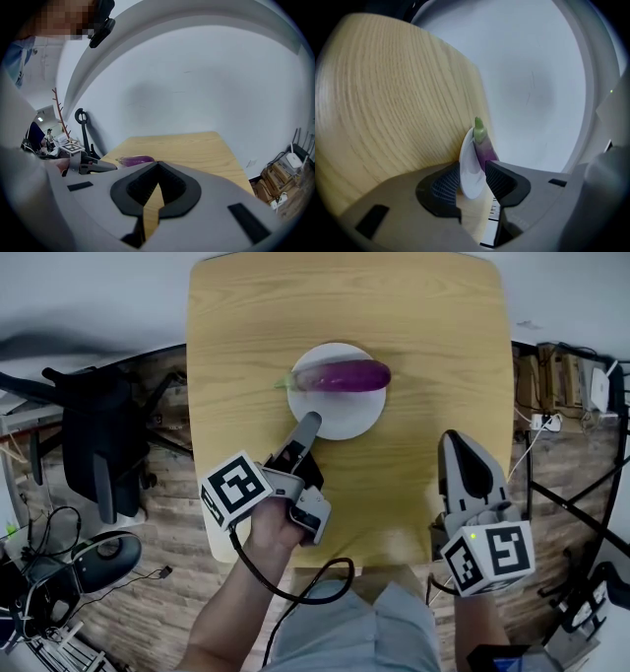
depth of the spot at [105, 102] (inches):
21.0
depth of the wall at [197, 88] (inches):
12.6
depth of the spot at [119, 126] (inches):
22.6
depth of the spot at [186, 162] (inches):
8.4
depth of the spot at [190, 72] (inches):
11.7
